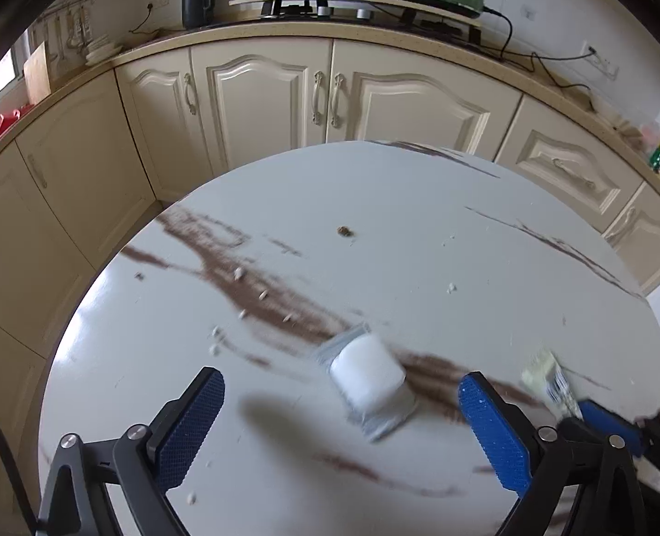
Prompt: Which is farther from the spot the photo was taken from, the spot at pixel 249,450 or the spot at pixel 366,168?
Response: The farther one is the spot at pixel 366,168.

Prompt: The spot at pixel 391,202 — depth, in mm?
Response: Roughly 196 mm from the viewpoint.

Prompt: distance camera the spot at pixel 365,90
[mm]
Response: I'd estimate 541 mm.

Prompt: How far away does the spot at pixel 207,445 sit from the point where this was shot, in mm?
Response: I'd say 98 mm.

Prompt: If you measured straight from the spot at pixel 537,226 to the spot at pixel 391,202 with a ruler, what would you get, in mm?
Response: ~134 mm

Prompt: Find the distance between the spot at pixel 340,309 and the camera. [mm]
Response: The spot at pixel 340,309 sits about 143 mm away.

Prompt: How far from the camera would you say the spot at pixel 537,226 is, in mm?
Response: The camera is 201 mm from the spot at pixel 537,226.

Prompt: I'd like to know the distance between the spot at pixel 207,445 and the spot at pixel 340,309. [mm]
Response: Just about 91 mm.

